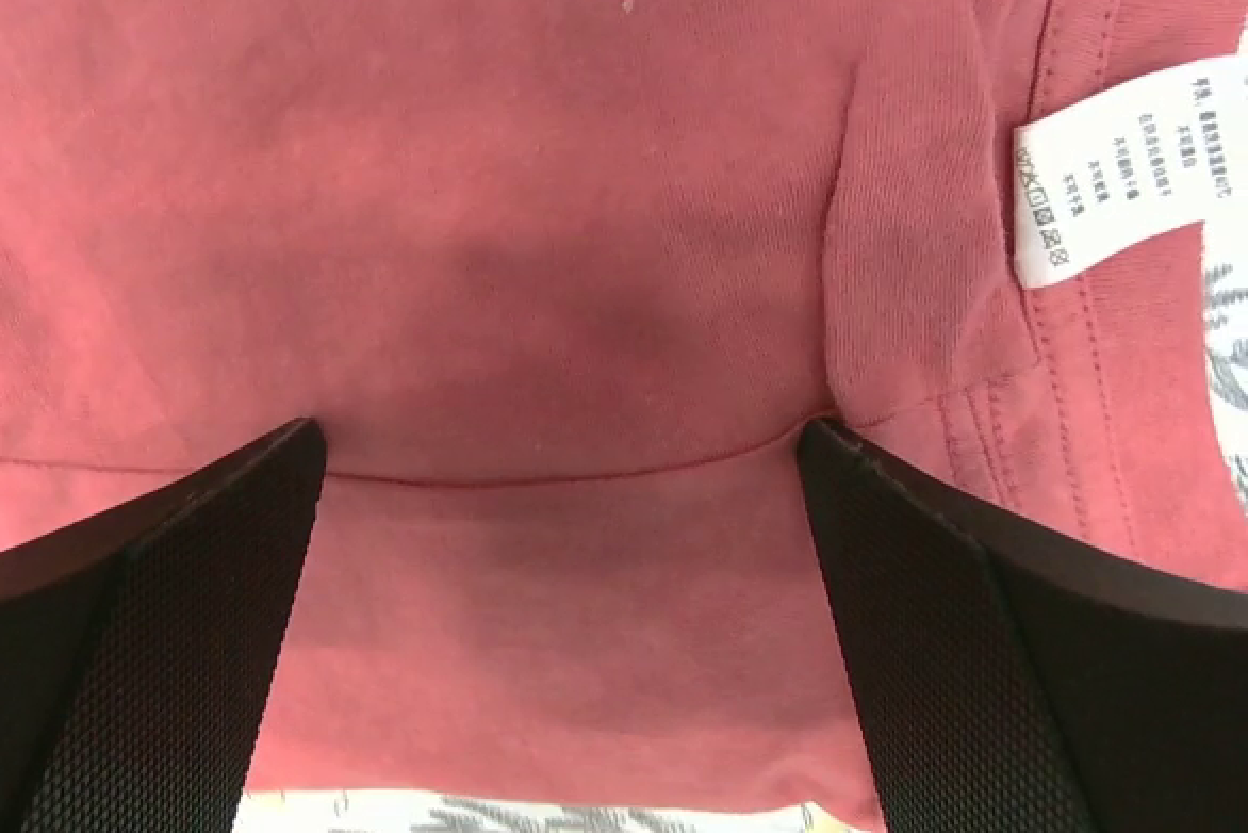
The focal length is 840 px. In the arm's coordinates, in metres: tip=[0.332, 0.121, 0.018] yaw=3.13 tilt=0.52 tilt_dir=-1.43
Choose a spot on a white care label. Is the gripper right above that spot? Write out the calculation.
White care label: at (1142, 160)
Spot straight below the gripper: (559, 438)
Gap right in the picture ≈ 0.089 m
Gap up in the picture ≈ 0.050 m
Picture right, in the arm's axes = (cos(yaw), sin(yaw)) = (cos(3.13), sin(3.13)) = (-1.000, 0.012)
Picture up, in the arm's axes = (-sin(yaw), cos(yaw)) = (-0.012, -1.000)
Move = gap right * picture right + gap up * picture up = 0.089 * (-1.000, 0.012) + 0.050 * (-0.012, -1.000) = (-0.090, -0.049) m
Target = tip + move = (0.332, 0.121) + (-0.090, -0.049) = (0.242, 0.072) m
Length of the move = sqrt((-0.090)^2 + (-0.049)^2) = 0.102 m
Lined up (within 0.02 m)? 0.102 >= 0.02, so no
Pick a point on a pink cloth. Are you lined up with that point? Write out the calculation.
Pink cloth: at (554, 152)
Spot straight below the gripper: (559, 438)
Gap right in the picture ≈ 0.000 m
Gap up in the picture ≈ 0.050 m
Picture right, in the arm's axes = (cos(yaw), sin(yaw)) = (cos(3.13), sin(3.13)) = (-1.000, 0.012)
Picture up, in the arm's axes = (-sin(yaw), cos(yaw)) = (-0.012, -1.000)
Move = gap right * picture right + gap up * picture up = 0.000 * (-1.000, 0.012) + 0.050 * (-0.012, -1.000) = (-0.001, -0.050) m
Target = tip + move = (0.332, 0.121) + (-0.001, -0.050) = (0.331, 0.071) m
Length of the move = sqrt((-0.001)^2 + (-0.050)^2) = 0.050 m
Lined up (within 0.02 m)? 0.050 >= 0.02, so no
